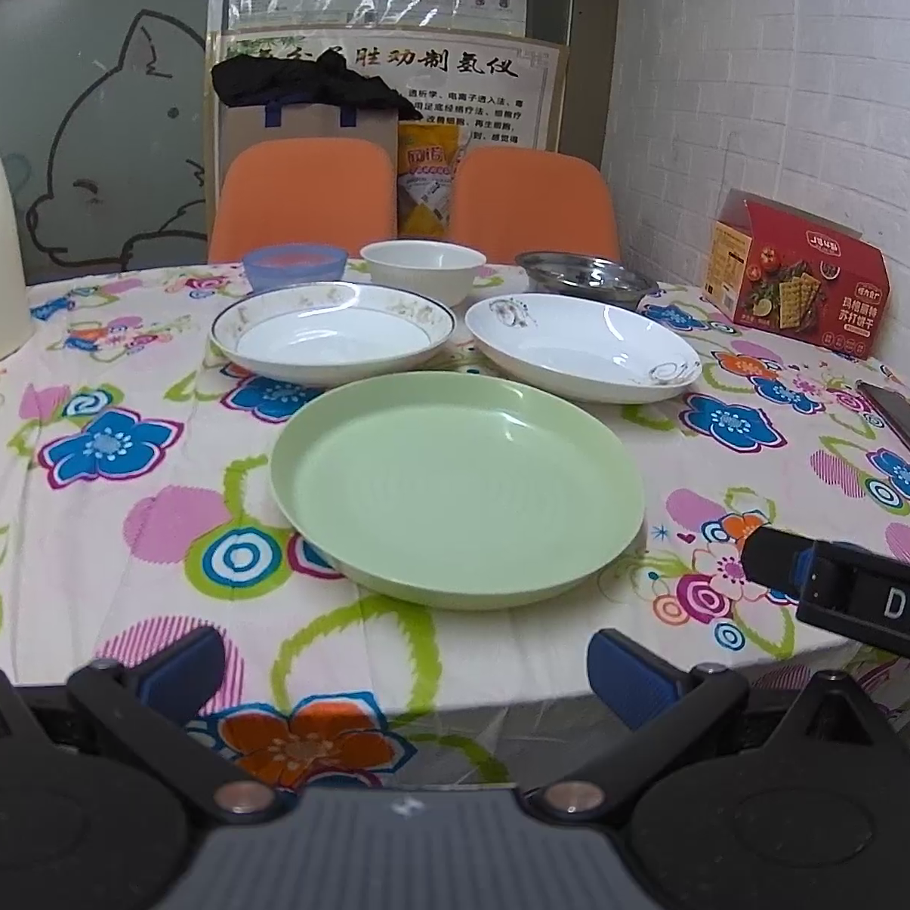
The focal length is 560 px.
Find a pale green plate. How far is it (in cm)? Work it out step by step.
Pixel: (442, 489)
Edge pixels: (273, 490), (643, 490)
Size in pixels = 643 − 273 = 370 px
Physical size ≈ 17.5 cm
Depth = focal length × physical size ÷ size in pixels = 560 × 17.5 ÷ 370 = 26.5 cm
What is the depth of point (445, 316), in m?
0.402
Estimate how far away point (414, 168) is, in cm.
124.8
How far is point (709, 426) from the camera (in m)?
0.356
